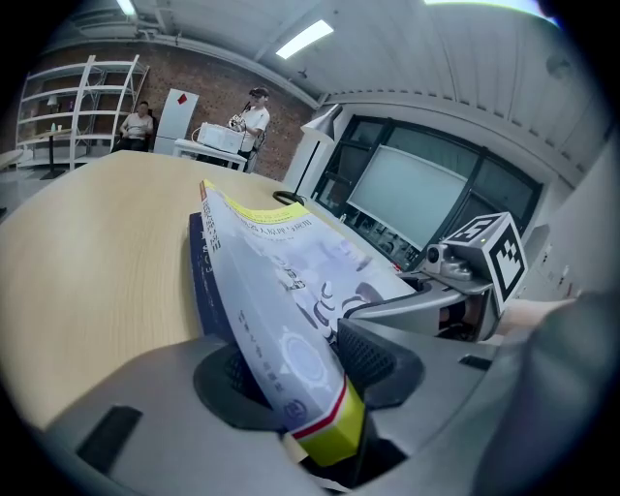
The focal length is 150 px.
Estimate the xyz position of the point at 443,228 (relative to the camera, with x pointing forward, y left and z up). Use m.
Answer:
(1.499, -1.746, 0.263)

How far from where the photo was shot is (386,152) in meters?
2.123

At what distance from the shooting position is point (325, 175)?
3120 mm

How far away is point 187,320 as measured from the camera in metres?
0.106

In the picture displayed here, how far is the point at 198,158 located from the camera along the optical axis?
199.2 cm

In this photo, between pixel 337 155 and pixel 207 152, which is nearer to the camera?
pixel 207 152

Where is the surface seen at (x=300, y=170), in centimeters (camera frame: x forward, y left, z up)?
(328.9, 19.4, 187.4)

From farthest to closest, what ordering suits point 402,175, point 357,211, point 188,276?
point 357,211, point 402,175, point 188,276

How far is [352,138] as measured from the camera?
2.676 metres

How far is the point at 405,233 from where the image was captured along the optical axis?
1966 millimetres

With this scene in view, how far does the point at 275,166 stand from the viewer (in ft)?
11.427

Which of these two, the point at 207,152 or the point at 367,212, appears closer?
the point at 207,152

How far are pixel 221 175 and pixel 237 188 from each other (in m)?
0.153

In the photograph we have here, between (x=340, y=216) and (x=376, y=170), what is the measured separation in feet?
3.549

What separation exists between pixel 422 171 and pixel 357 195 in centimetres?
117.2

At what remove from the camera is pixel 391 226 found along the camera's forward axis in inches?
83.54

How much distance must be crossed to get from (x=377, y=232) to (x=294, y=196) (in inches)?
81.49

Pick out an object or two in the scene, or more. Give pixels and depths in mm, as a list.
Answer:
- dark blue book (200, 281): 110 mm
